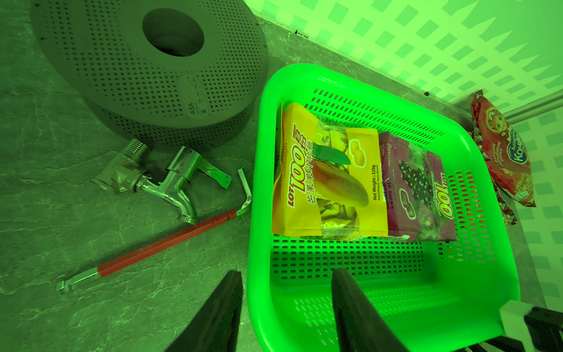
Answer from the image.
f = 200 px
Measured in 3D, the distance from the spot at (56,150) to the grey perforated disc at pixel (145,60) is 5 in.
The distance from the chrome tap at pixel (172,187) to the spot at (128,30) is 6 in.
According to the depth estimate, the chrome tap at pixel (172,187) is 8 in from the camera.
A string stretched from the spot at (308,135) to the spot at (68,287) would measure 10 in.
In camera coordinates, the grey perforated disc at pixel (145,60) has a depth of 7 in.
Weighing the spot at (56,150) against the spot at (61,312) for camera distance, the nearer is the spot at (61,312).
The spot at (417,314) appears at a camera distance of 9 in.
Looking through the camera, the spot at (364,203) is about 9 in away.
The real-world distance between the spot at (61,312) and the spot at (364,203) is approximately 12 in.
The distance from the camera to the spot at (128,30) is 7 in.
